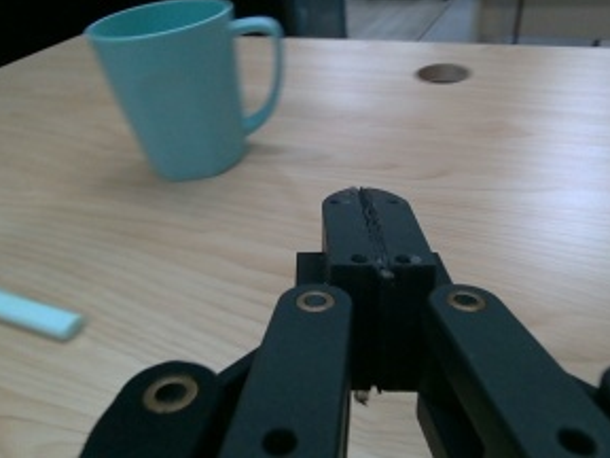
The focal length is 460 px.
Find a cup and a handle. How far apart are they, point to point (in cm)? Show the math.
Cup: at (162, 43), depth ~ 24.1 cm
Handle: at (259, 24), depth ~ 28.8 cm
Gap in the image plane ~ 5.3 cm
Depth gap = 28.8 - 24.1 = 4.7 cm
Straight-line distance = sqrt(gap in the image plane**2 + depth gap**2) = sqrt(5.3**2 + 4.7**2) = 7.1 cm
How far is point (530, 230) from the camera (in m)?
0.24
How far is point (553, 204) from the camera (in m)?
0.26
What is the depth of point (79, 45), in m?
0.63
